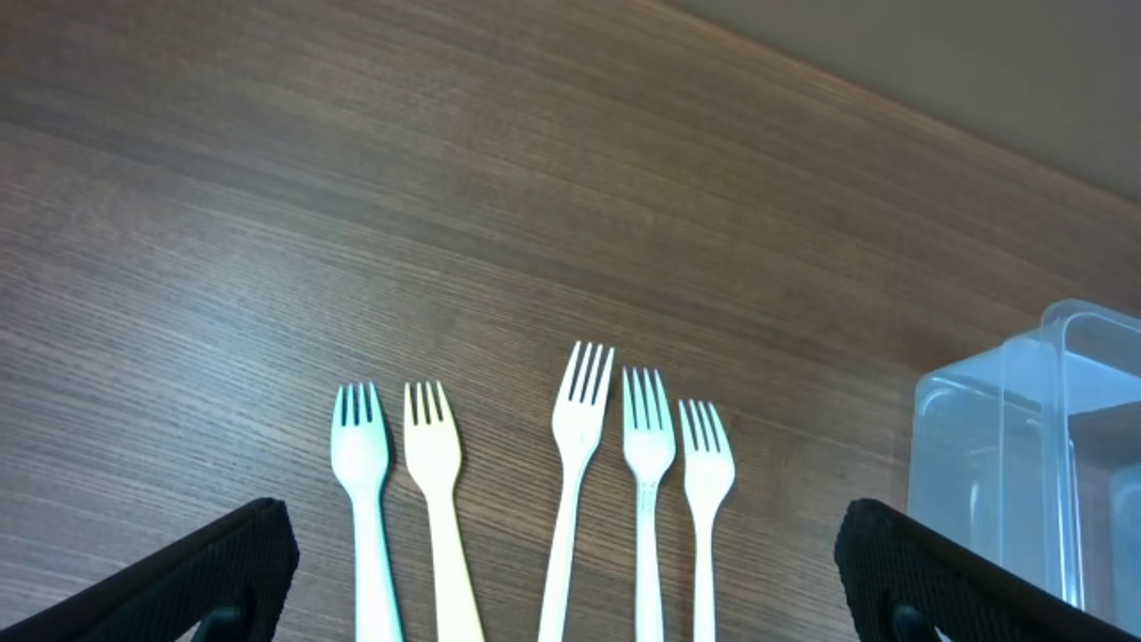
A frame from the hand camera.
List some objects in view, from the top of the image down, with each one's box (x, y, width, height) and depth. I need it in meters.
- clear plastic container: [907, 301, 234, 334]; 0.265 m
- white plastic fork: [538, 342, 75, 300]; 0.306 m
- white plastic fork: [622, 369, 54, 273]; 0.302 m
- white plastic fork: [405, 382, 78, 260]; 0.283 m
- white plastic fork: [330, 383, 73, 259]; 0.274 m
- white plastic fork: [679, 399, 56, 243]; 0.302 m

